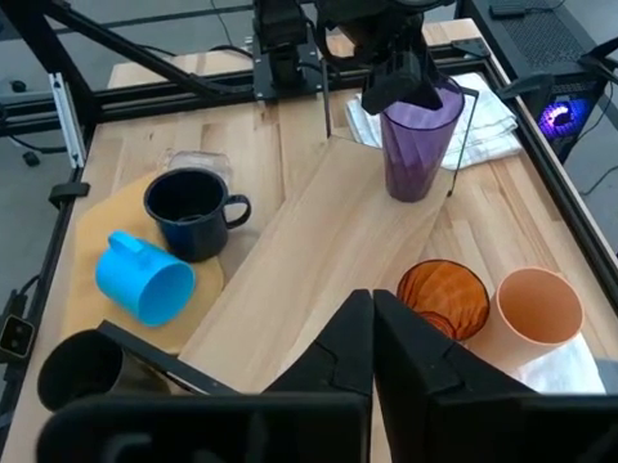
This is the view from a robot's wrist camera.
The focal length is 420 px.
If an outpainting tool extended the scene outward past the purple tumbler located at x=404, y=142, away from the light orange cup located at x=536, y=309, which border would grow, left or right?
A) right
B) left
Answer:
B) left
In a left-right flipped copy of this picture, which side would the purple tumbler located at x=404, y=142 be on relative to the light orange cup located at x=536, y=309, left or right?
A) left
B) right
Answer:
B) right
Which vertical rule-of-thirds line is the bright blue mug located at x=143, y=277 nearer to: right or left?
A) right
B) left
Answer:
B) left
